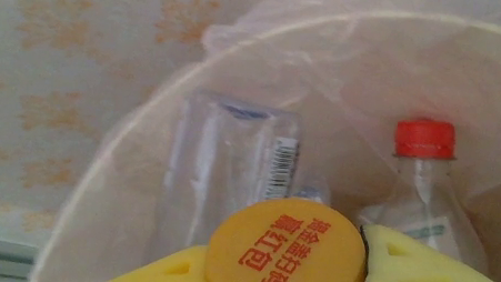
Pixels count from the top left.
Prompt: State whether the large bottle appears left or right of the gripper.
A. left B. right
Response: B

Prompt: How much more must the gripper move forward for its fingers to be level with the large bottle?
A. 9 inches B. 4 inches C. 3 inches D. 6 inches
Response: B

